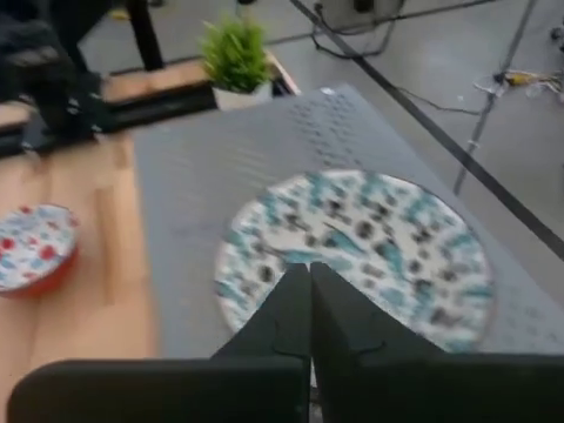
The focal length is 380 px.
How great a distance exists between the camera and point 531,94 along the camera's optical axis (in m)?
2.151

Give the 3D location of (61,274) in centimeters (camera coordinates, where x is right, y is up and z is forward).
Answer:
(-23.9, -6.8, 40.4)

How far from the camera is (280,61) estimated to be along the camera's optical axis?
8.336 ft

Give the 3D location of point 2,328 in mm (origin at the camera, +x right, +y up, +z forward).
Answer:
(-298, -125, 393)

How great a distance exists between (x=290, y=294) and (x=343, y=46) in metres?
2.837

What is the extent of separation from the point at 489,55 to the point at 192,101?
2.456 metres

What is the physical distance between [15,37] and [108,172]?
0.720ft

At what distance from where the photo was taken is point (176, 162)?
33.3 centimetres

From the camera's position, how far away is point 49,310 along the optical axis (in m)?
0.407

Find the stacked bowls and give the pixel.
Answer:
(356, 254)

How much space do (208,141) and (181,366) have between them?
331mm

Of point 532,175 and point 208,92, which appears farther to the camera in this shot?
point 532,175

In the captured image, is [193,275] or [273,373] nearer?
[273,373]

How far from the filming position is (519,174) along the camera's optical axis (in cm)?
172.3

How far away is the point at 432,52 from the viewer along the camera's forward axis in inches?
99.67

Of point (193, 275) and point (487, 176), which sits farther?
point (487, 176)

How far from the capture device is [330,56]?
2.559m

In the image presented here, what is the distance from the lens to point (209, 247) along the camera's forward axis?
269 millimetres
